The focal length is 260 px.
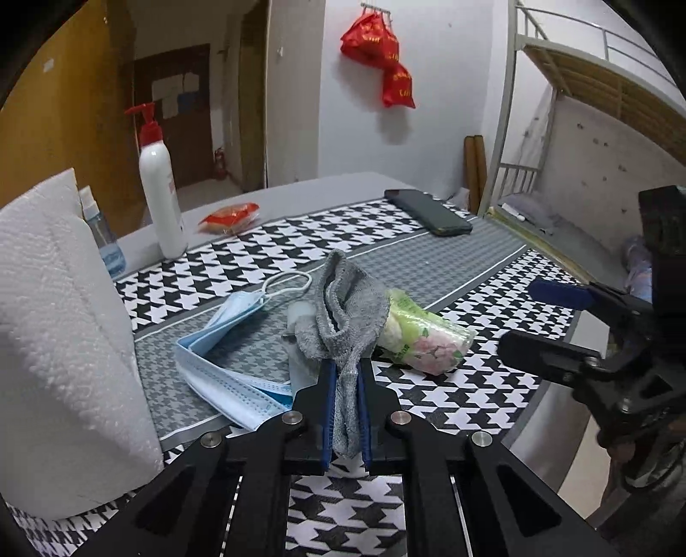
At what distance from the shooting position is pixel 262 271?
10.52 inches

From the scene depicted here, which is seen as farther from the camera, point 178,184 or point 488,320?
point 178,184

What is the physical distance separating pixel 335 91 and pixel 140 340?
1.376 m

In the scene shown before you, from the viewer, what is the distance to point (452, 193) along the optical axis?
2036 millimetres

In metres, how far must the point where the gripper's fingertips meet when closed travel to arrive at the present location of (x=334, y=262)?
0.057

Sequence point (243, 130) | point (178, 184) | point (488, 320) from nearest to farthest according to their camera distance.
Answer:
point (488, 320), point (243, 130), point (178, 184)

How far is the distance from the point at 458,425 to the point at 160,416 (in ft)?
0.677

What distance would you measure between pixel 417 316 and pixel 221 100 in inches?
153.31

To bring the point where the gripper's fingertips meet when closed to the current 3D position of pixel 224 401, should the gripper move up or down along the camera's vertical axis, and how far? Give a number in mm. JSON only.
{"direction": "down", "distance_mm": 27}

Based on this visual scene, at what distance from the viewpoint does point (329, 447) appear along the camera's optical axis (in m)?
0.072

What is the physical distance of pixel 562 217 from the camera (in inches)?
54.77

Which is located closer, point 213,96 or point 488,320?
point 488,320

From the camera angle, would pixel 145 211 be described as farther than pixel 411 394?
Yes

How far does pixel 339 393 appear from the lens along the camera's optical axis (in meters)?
0.116

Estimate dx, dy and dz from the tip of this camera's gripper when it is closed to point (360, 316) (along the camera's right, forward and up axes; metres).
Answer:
(0.008, 0.008, 0.025)

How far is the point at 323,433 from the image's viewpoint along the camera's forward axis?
7.6 centimetres

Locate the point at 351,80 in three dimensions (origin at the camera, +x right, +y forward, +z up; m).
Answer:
(0.034, 1.020, 1.127)

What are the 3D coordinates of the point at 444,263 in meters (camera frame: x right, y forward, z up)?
(0.118, 0.296, 0.042)

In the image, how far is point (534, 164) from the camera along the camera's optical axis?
5.021 ft

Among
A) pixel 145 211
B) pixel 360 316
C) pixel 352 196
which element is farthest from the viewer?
pixel 145 211

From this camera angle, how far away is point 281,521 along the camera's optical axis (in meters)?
0.045

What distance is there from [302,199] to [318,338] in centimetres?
35.0

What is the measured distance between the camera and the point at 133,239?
0.326 metres

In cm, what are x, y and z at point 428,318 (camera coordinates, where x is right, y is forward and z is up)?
(5.8, 17.9, -1.4)

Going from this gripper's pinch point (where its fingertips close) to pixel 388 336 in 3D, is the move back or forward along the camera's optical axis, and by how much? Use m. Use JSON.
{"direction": "forward", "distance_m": 0.049}

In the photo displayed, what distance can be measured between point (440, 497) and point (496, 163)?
1451 millimetres

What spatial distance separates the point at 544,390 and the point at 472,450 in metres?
0.171
